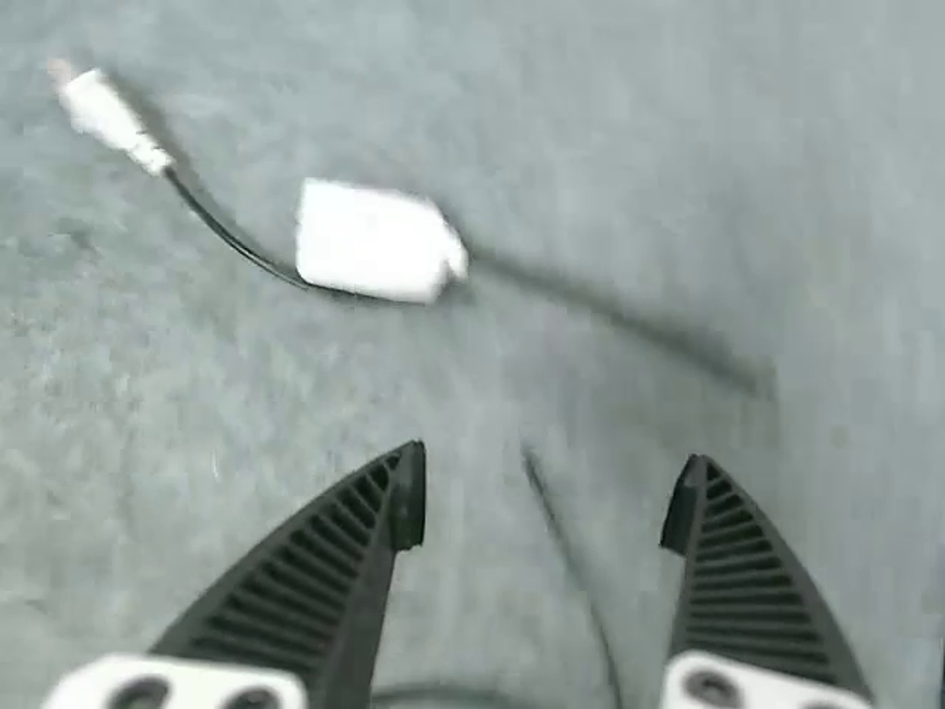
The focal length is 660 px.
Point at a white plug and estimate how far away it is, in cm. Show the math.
Pixel: (96, 110)
Opposite edges: (87, 132), (125, 101)
Size in pixels = √((125 - 87)² + (132 - 101)²) = 49 px
Actual size ≈ 1.8 cm
Depth = focal length × actual size / size in pixels = 660 × 1.8 / 49 = 24.2 cm
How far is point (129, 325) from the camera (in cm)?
24.2
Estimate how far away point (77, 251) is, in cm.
24.6
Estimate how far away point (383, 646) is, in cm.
23.1
